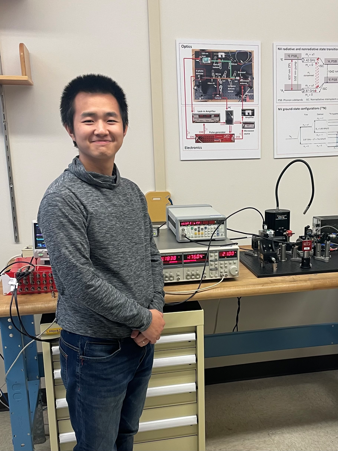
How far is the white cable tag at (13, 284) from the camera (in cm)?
126.9
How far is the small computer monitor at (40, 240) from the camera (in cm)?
140.9
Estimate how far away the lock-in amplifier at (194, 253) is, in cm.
138.9
